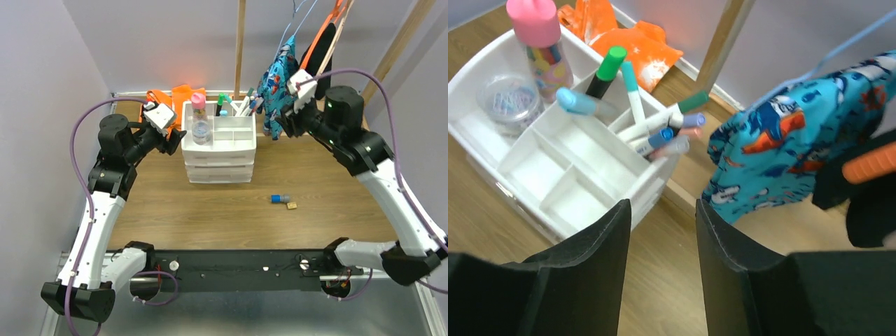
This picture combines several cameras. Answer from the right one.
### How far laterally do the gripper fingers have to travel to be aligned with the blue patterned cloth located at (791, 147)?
Right: 13.2 cm

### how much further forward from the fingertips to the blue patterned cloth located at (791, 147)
Around 12.3 cm

